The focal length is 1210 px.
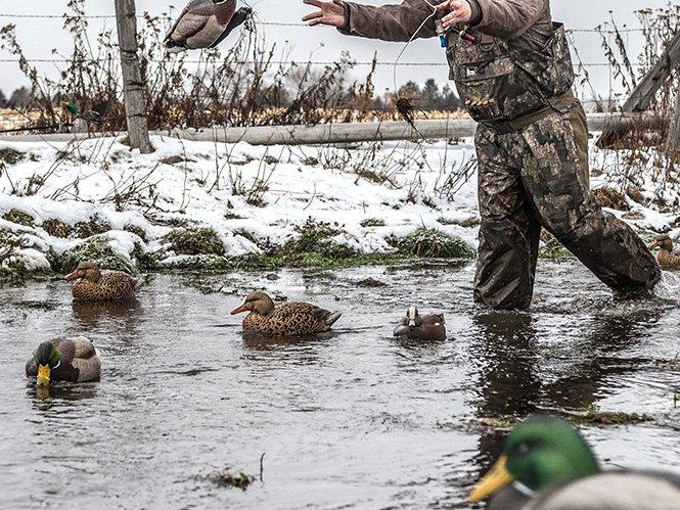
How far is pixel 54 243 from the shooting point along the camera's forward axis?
35.1ft

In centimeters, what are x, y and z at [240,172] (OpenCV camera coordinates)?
(-109, -91, 1327)

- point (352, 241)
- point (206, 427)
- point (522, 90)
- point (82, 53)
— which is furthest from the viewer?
point (82, 53)

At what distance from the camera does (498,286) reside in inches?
324

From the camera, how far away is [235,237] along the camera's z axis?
1149cm

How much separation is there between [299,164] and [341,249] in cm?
295

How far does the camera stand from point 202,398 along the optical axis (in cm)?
554

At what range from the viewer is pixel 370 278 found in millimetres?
10098

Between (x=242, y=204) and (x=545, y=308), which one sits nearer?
(x=545, y=308)

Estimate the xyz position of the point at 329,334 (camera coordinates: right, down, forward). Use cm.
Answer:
(-6, 49, 741)

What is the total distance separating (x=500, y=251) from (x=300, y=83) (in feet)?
25.7

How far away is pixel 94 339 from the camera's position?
7228 millimetres

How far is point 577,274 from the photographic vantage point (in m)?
10.7

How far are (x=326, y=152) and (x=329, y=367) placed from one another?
8.77m

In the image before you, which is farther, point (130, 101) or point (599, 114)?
point (599, 114)

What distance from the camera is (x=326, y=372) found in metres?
6.17

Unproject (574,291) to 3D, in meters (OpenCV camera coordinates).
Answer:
(1.82, 0.28, 9.44)

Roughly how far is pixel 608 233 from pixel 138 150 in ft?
23.3

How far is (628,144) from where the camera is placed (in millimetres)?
16148

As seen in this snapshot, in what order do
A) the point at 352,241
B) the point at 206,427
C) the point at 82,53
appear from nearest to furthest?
the point at 206,427
the point at 352,241
the point at 82,53

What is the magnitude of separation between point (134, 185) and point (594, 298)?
5291mm

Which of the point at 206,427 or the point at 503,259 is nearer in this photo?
the point at 206,427

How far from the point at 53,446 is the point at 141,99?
31.2 feet
